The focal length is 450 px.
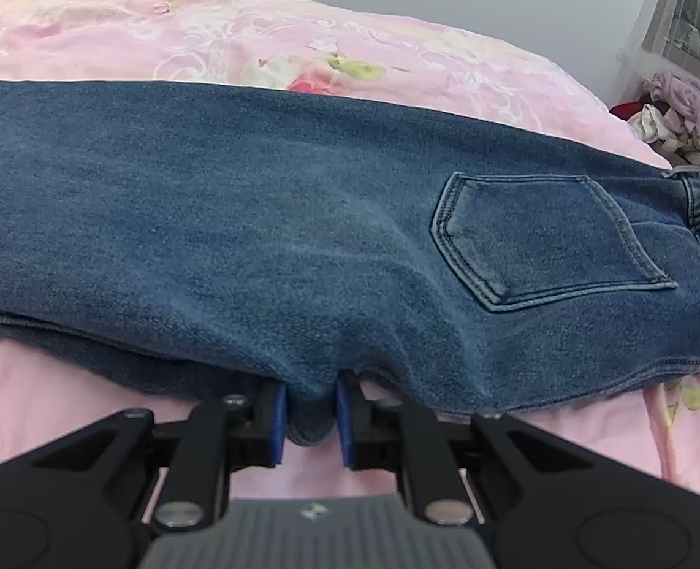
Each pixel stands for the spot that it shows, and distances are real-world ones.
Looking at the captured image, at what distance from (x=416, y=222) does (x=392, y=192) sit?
0.028 meters

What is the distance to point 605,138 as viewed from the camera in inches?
16.28

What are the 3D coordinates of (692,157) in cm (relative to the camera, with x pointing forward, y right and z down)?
(137.7, 137.3, -48.2)

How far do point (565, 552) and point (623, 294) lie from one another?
22.7cm

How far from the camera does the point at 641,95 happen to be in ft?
5.297

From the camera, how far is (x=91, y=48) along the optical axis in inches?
14.67

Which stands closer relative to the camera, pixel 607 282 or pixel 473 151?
pixel 607 282

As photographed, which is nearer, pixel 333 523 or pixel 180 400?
pixel 333 523

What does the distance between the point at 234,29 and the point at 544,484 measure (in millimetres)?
517

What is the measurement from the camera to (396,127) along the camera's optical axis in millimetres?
323

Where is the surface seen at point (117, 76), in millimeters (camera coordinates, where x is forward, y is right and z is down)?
(338, -205, -185)

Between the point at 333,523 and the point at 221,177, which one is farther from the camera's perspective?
the point at 221,177

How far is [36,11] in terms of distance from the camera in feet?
1.441

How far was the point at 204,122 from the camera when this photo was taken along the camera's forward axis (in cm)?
25.9

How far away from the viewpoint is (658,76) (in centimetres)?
146.3

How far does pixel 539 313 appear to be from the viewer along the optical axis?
0.233m

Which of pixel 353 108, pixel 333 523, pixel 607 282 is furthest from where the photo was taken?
pixel 353 108

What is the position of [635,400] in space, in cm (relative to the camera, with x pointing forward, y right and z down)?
(22.1, 16.6, 6.7)

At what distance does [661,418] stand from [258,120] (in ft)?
1.016

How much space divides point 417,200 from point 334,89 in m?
0.155

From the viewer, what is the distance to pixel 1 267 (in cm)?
15.5

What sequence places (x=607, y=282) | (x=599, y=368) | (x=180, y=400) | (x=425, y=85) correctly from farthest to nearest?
(x=425, y=85) → (x=607, y=282) → (x=599, y=368) → (x=180, y=400)
